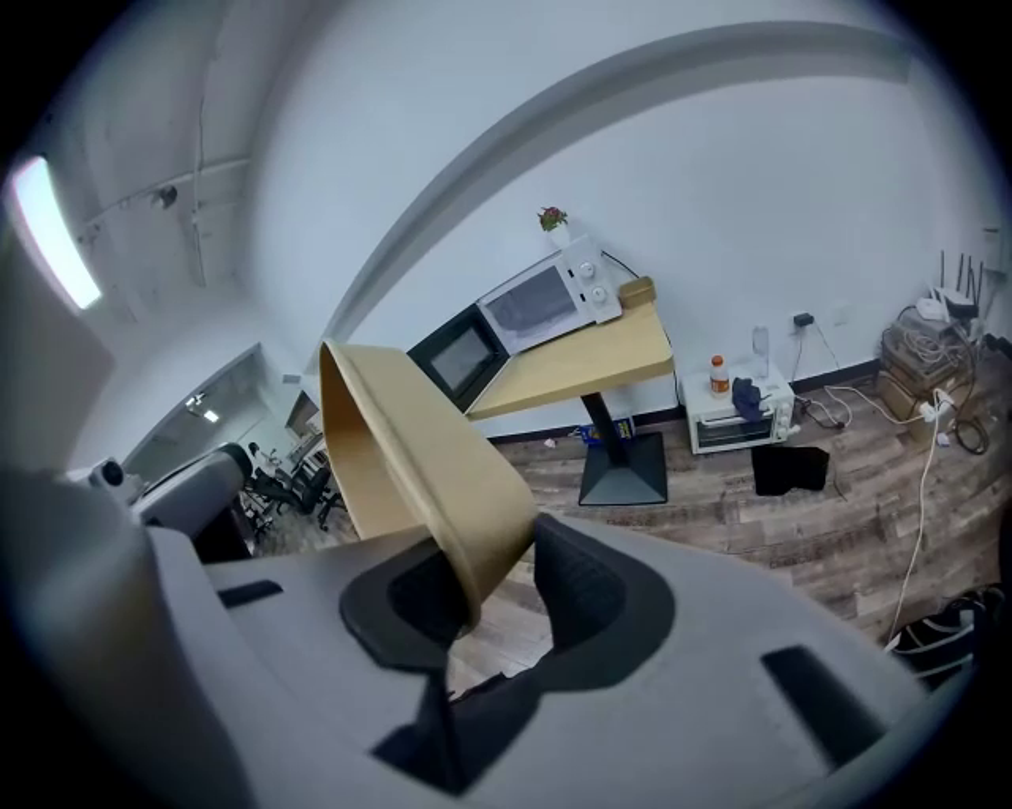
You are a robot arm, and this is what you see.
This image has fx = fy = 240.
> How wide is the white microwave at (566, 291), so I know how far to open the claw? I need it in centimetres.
23.8 centimetres
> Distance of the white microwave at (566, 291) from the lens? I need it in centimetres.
68.9 centimetres
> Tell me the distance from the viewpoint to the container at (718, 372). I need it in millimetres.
710 millimetres
